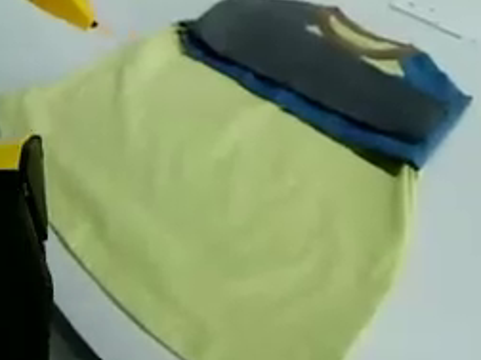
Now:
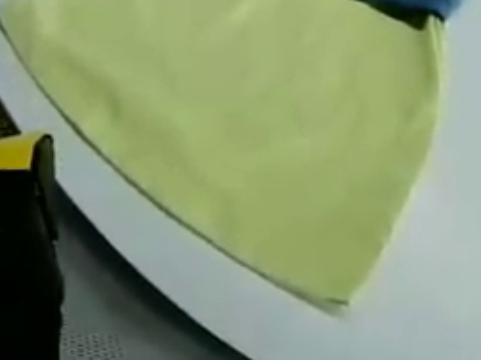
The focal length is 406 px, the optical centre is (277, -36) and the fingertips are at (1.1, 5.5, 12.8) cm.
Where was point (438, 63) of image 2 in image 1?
[406, 213]
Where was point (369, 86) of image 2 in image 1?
[338, 232]
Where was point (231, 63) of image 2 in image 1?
[212, 197]
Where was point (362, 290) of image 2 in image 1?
out of view
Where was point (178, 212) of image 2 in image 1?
[152, 327]
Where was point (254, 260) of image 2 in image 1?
out of view
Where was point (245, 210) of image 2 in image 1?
[214, 333]
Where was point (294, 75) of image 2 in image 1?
[270, 215]
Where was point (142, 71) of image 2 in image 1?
[127, 193]
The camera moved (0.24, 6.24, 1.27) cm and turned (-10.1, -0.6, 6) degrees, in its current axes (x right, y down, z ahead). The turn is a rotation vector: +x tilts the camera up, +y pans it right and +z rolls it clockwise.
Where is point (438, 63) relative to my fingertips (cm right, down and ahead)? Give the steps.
In image 1: (406, 213)
Lens distortion: too large to triangulate
Estimated depth ≈ 28.6 cm
Right of the camera ≈ 12.3 cm
Down from the camera ≈ 7.6 cm
From the fingertips = (right, down, depth) - fingertips = (12.3, 7.6, 28.6) - (1.1, 5.5, 12.8) = (11.2, 2.1, 15.8) cm
Between the fingers? no
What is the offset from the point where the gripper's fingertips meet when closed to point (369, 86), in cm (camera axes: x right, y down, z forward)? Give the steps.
In image 1: (338, 232)
Lens distortion: too large to triangulate
Estimated depth ≈ 27.7 cm
Right of the camera ≈ 6.6 cm
Down from the camera ≈ 8.8 cm
From the fingertips = (right, down, depth) - fingertips = (6.6, 8.8, 27.7) - (1.1, 5.5, 12.8) = (5.5, 3.3, 14.9) cm
Between the fingers? no
